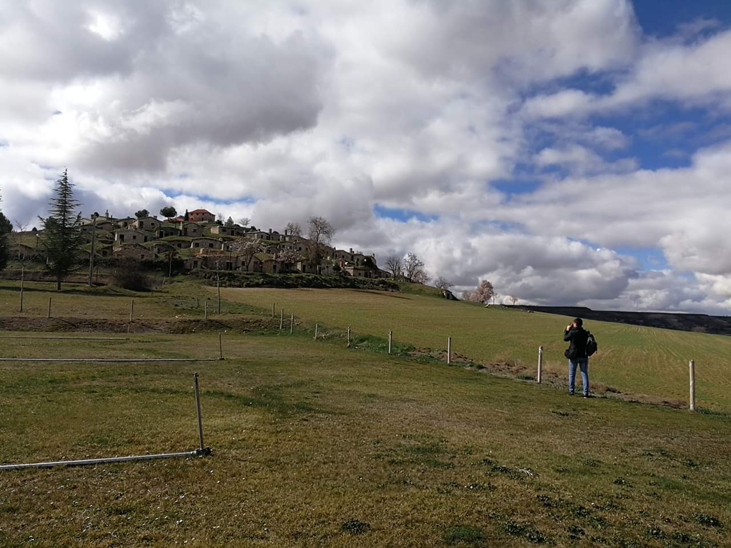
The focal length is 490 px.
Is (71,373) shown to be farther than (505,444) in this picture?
Yes

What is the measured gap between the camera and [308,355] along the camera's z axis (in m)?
27.2

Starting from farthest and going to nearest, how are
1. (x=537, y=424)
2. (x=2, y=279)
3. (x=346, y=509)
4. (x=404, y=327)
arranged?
(x=2, y=279) > (x=404, y=327) > (x=537, y=424) > (x=346, y=509)

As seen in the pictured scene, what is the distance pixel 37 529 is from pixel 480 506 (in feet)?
19.3

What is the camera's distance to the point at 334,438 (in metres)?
10.6

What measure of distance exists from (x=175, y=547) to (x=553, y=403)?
14818 mm

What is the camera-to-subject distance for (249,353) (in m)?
27.4

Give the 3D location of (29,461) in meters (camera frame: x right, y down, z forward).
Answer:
(-5.59, 3.12, 8.22)

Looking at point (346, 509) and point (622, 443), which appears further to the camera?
point (622, 443)

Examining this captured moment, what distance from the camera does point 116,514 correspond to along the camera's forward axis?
21.5ft

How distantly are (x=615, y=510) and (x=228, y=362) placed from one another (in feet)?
60.4

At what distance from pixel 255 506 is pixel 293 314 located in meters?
43.8

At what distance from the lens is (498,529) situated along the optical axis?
6.60 metres

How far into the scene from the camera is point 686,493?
8391mm

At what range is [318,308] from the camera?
65.6 metres

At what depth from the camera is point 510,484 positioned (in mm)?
8242

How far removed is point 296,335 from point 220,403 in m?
26.7

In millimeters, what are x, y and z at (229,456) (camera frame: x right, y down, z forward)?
(-2468, 3317, 8961)

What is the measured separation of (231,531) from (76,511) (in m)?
2.19

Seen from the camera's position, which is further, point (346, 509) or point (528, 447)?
point (528, 447)

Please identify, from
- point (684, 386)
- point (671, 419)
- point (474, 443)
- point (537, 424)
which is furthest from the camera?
point (684, 386)

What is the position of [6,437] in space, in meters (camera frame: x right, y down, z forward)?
(-6.77, 3.09, 9.33)

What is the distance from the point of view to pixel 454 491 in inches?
310
